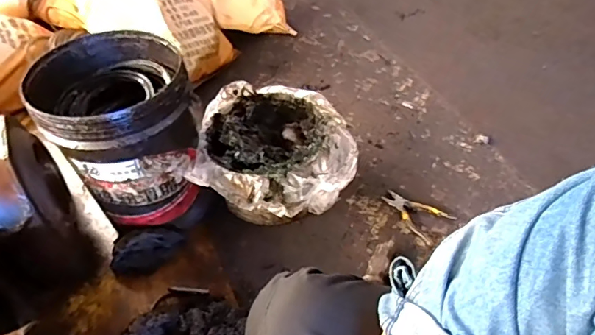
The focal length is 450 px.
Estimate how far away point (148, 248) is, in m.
0.988
